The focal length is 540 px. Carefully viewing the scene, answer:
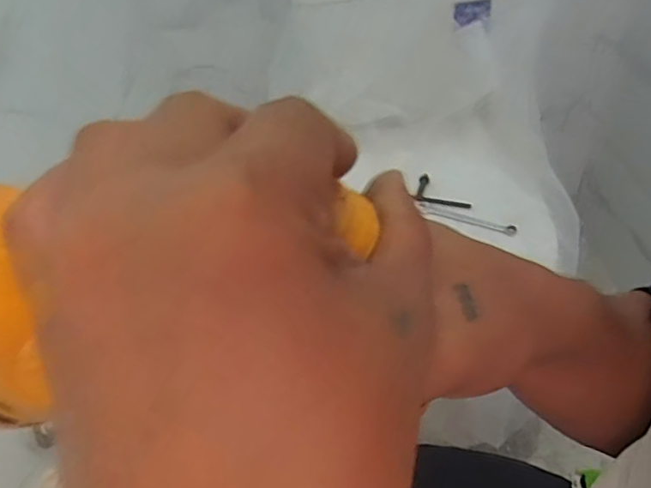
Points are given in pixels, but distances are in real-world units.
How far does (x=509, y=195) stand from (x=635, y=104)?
624 mm

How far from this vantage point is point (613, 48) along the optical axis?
1.017 meters

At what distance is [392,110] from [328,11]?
0.188m

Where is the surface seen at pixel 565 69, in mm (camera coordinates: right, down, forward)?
(466, -337, 1032)

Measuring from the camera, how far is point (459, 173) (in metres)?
0.774

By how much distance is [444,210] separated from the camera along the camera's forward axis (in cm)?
76.2

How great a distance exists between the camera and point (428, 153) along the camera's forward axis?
2.581ft

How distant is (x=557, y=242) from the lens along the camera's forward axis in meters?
0.684

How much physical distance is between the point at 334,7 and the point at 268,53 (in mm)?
211

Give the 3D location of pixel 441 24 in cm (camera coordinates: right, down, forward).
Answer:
(17.8, -33.6, 82.9)

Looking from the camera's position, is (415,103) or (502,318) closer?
(502,318)

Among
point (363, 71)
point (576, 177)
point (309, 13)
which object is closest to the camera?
point (309, 13)

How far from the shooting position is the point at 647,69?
106.6 centimetres

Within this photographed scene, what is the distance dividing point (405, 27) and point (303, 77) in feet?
0.825

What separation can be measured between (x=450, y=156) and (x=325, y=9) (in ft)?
0.987

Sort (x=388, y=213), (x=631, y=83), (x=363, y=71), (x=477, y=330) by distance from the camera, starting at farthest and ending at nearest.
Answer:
(x=631, y=83) → (x=363, y=71) → (x=477, y=330) → (x=388, y=213)

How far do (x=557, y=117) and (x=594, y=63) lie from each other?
139 millimetres

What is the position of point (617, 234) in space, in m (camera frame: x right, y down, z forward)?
(0.577, -0.019, 1.034)

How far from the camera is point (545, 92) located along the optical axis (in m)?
1.089

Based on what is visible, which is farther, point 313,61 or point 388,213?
point 313,61

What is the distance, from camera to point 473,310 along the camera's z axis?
0.596 feet

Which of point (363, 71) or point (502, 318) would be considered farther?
point (363, 71)

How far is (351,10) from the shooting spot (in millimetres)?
823
